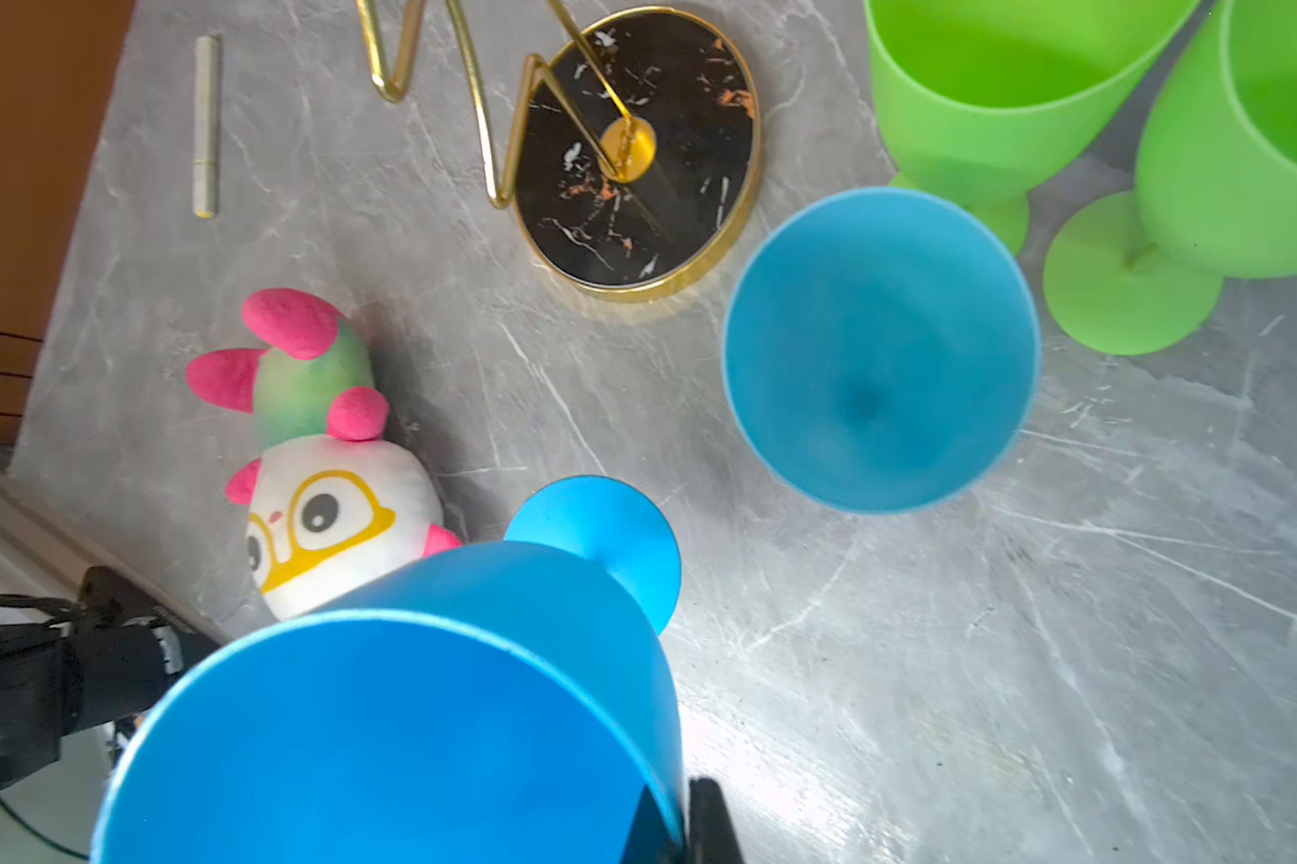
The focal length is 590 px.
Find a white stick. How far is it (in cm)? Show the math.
Location: (209, 46)
Opposite edges: (205, 218), (208, 35)
Span in the image = sqrt((208 - 205)^2 + (218 - 35)^2) = 183 px
Physical span: about 13.5 cm
Distance from the camera = focal length * physical span / span in the image = 590 * 13.5 / 183 = 43.5 cm
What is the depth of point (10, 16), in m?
0.477
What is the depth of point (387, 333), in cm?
41.3
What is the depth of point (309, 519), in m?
0.330
